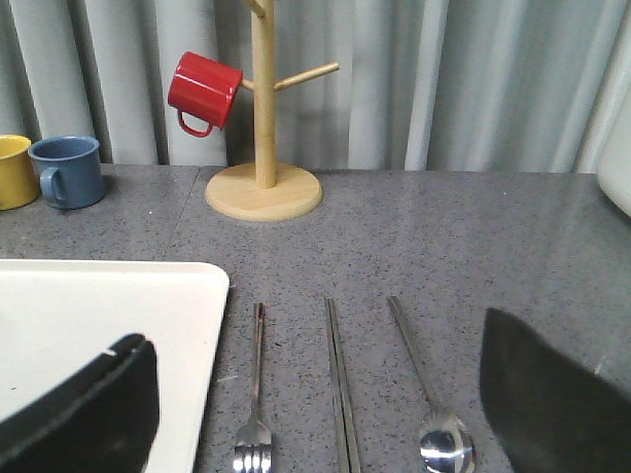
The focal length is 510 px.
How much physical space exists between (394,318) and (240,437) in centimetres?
17.7

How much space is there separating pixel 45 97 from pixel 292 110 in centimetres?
32.4

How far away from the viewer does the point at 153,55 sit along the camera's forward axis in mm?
672

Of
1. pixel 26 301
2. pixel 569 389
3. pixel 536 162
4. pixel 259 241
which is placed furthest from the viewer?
pixel 536 162

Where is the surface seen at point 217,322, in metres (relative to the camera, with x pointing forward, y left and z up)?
(0.429, 0.083, -0.073)

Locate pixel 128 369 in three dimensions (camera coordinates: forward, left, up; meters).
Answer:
(0.099, 0.036, -0.026)

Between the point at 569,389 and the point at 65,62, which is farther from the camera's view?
the point at 65,62

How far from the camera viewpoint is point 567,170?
0.753 metres

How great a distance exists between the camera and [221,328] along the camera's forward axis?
0.439m

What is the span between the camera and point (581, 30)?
2.134ft

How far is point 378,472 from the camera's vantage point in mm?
332

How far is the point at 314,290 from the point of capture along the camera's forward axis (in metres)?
0.489

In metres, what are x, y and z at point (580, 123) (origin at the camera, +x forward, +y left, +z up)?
(0.714, -0.370, 0.158)

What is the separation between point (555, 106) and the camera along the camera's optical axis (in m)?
0.704

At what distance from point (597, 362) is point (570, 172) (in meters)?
0.414

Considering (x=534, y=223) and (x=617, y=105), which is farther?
(x=617, y=105)

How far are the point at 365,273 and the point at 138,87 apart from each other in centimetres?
40.6

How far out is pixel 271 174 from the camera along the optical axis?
64.1 centimetres

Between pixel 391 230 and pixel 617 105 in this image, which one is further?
pixel 617 105

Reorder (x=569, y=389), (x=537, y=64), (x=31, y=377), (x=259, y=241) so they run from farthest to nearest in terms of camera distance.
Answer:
(x=537, y=64)
(x=259, y=241)
(x=31, y=377)
(x=569, y=389)

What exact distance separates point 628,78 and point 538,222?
0.771ft

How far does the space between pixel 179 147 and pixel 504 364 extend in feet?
2.196

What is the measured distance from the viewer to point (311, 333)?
1.436 feet
